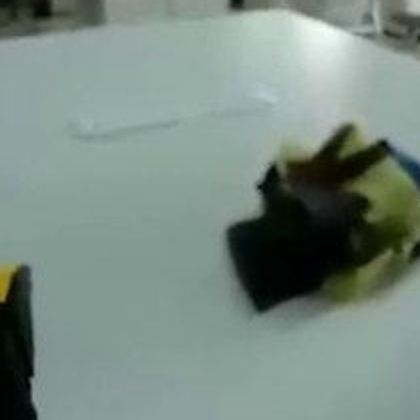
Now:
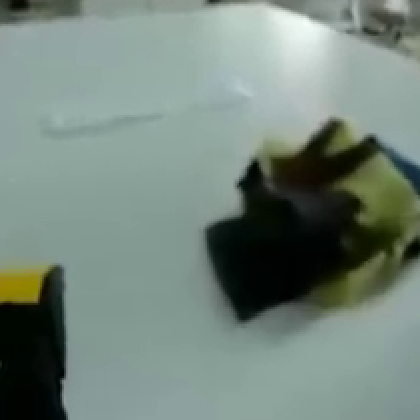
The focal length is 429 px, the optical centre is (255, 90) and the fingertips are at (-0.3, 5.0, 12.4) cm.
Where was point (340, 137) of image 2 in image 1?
[352, 142]
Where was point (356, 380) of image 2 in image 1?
[363, 369]
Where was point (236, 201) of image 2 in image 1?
[256, 203]
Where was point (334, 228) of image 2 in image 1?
[343, 225]
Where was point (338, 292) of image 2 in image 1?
[347, 286]
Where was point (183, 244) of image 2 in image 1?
[203, 244]
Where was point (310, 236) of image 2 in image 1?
[320, 232]
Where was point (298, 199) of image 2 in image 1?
[310, 200]
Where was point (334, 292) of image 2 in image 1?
[344, 286]
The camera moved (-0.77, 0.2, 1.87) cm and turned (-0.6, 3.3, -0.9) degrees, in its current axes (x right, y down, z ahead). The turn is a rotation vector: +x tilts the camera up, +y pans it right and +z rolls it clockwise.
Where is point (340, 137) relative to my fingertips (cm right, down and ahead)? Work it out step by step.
Same point in image 1: (352, 142)
Lens distortion: too large to triangulate
Estimated depth ≈ 34.2 cm
Right of the camera ≈ 7.0 cm
Down from the camera ≈ 3.8 cm
Offset = (right, down, depth) - fingertips = (7.0, 3.8, 34.2) - (-0.3, 5.0, 12.4) = (7.3, -1.2, 21.8) cm
Between the fingers? no
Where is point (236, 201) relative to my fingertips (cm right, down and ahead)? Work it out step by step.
Same point in image 1: (256, 203)
Lens distortion: small
With the camera's turn undone = (256, 203) rotated by (0.6, -3.3, 0.9) degrees = (230, 198)
Shift in x = 230 - 236 = -6 px, too small to triangulate
Estimated depth ≈ 38.8 cm
Right of the camera ≈ -1.8 cm
Down from the camera ≈ 10.3 cm
Offset = (right, down, depth) - fingertips = (-1.8, 10.3, 38.8) - (-0.3, 5.0, 12.4) = (-1.5, 5.3, 26.4) cm
Between the fingers? no
